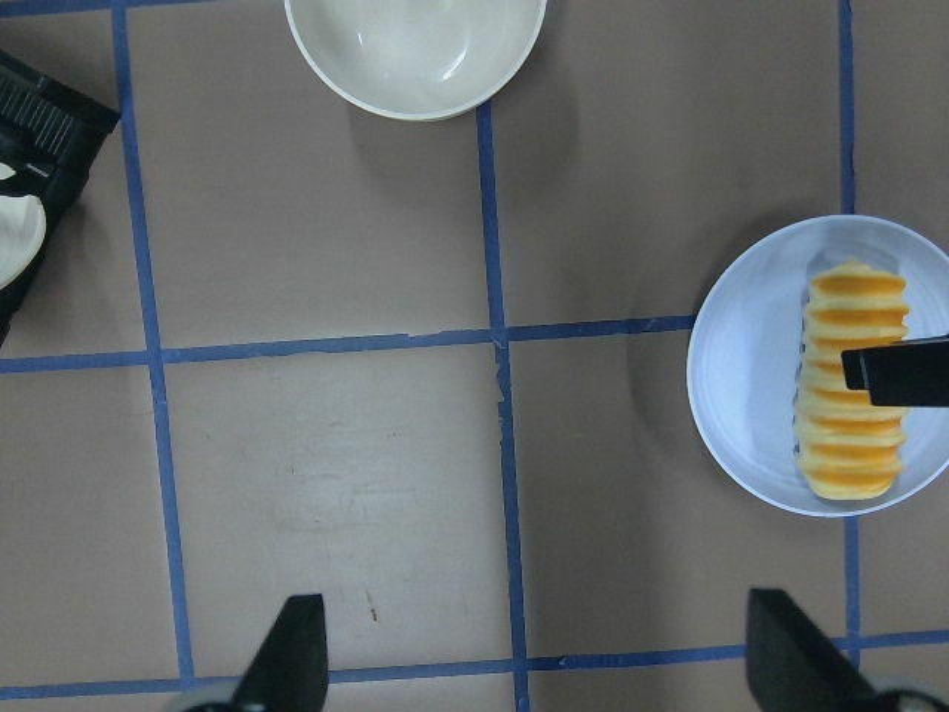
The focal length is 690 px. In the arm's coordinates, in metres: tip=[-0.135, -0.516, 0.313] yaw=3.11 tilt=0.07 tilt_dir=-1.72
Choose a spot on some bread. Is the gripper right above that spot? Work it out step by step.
Bread: pixel (851, 438)
Going straight down, the gripper lands at: (496, 421)
Error right in the image ≈ 0.226 m
Error up in the image ≈ -0.011 m
Image right, in the arm's axes = (cos(yaw), sin(yaw)) = (cos(3.11), sin(3.11)) = (-1.000, 0.032)
Image up, in the arm's axes = (-sin(yaw), cos(yaw)) = (-0.032, -1.000)
Move = error right × image right + error up × image up = 0.226 × (-1.000, 0.032) + (-0.011) × (-0.032, -1.000) = (-0.226, 0.018) m
Target = tip + move = (-0.135, -0.516) + (-0.226, 0.018) = (-0.361, -0.498) m
Distance to move = √((-0.226)² + 0.018²) = 0.227 m
Lined up (within 0.02 m)? 0.227 ≥ 0.02, so no
